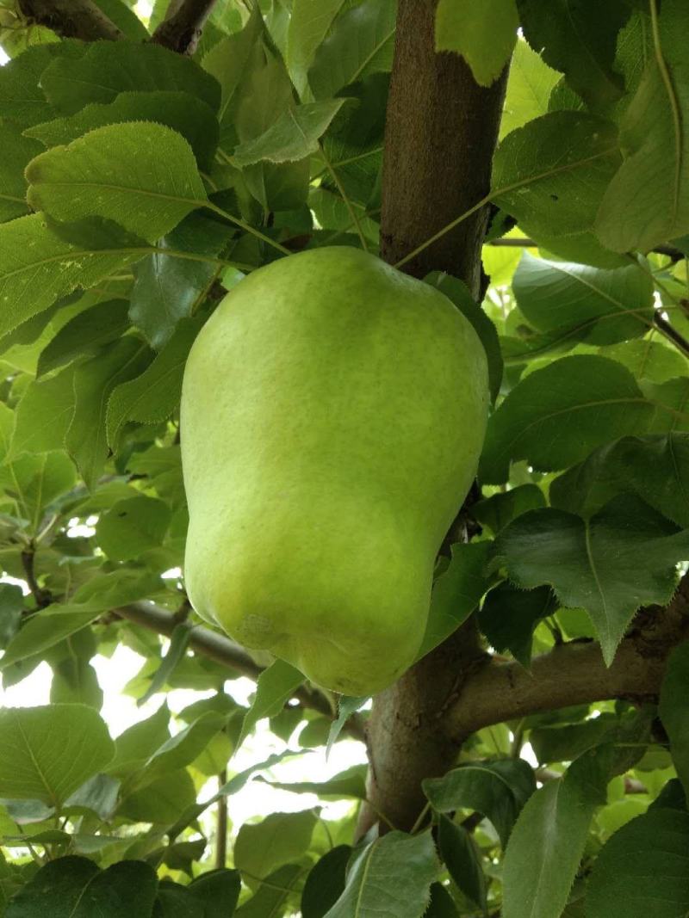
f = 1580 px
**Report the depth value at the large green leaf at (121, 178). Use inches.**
roughly 19.9 inches

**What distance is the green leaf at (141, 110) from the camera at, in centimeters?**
roughly 52.3 centimeters

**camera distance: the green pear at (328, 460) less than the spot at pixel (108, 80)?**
yes

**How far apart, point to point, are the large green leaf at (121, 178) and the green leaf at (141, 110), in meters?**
roughly 0.031 meters

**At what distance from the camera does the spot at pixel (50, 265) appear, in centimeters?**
roughly 53.0 centimeters

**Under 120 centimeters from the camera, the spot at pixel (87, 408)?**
yes

